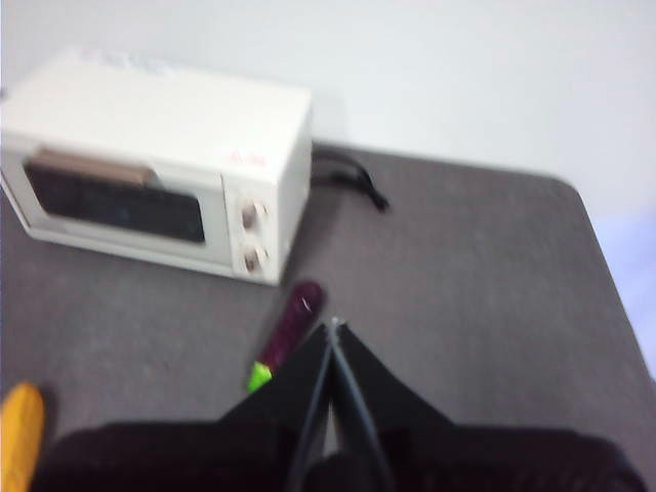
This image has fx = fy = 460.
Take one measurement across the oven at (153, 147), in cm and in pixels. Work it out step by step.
Physical size: about 27.1 cm
Edge pixels: (133, 258), (169, 66)
Size in the image = sqrt((169 - 133)^2 + (258 - 66)^2) = 195 px
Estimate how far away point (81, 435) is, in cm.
5.7
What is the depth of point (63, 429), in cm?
49.7
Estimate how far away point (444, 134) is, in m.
0.90
